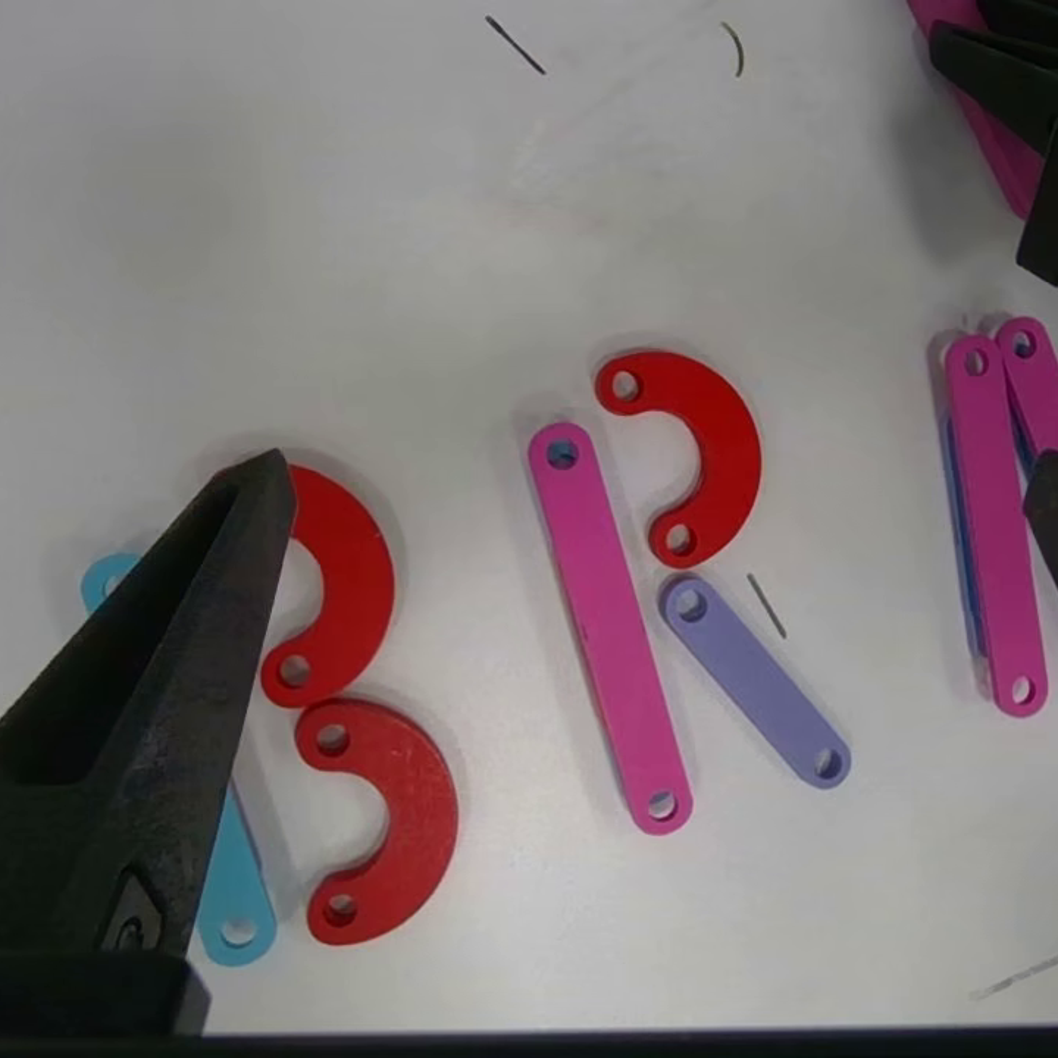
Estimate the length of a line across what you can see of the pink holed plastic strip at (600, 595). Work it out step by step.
Actual size ≈ 13.1 cm
Edges: (552, 425), (667, 832)
Apparent size = √((667 − 552)² + (832 − 425)²) = 423 px
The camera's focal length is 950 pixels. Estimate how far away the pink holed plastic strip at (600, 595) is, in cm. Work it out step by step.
Distance from the camera = focal length × actual size / apparent size = 950 × 13.1 / 423 = 29.4 cm
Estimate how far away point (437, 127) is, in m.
0.283
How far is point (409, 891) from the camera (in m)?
0.278
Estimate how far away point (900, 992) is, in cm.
32.5
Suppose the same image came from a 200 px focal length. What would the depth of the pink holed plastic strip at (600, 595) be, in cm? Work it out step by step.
Distance from the camera = focal length × actual size / apparent size = 200 × 13.1 / 423 = 6.2 cm
